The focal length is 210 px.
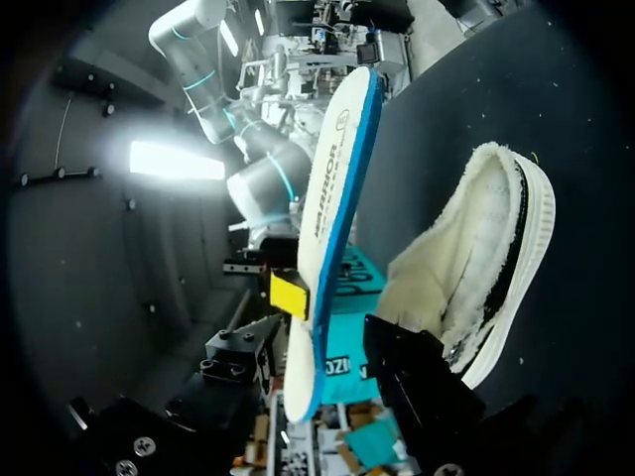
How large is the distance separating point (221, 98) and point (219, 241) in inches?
175.67

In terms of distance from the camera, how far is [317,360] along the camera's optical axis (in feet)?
0.290

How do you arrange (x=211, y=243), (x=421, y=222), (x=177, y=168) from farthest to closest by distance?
1. (x=211, y=243)
2. (x=177, y=168)
3. (x=421, y=222)

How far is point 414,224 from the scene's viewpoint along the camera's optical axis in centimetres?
31.8

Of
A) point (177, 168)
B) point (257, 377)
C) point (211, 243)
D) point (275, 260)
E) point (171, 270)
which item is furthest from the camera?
point (211, 243)

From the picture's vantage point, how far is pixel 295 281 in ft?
0.446

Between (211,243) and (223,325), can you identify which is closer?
(223,325)

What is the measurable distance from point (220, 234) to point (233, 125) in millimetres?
4444

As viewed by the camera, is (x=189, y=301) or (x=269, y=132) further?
(x=189, y=301)

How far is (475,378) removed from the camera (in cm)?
13.8

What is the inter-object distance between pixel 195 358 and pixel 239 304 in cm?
174.2

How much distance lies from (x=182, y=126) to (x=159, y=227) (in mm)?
1586

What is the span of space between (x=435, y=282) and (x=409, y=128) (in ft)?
0.873

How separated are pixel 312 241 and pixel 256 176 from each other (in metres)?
0.263

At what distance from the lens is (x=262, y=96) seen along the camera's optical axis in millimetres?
1119

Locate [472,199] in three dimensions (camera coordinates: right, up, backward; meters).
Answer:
(0.125, 0.037, -0.141)

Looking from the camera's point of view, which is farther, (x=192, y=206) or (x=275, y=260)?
(x=192, y=206)

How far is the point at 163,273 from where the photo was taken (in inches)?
99.72

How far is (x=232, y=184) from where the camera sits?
0.344 metres

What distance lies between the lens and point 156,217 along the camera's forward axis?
2.285m

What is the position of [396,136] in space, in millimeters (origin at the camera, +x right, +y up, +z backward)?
(140, 207, -350)

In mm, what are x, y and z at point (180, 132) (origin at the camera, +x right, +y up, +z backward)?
(-2185, 1696, -2300)

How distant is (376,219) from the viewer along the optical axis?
1.672 feet
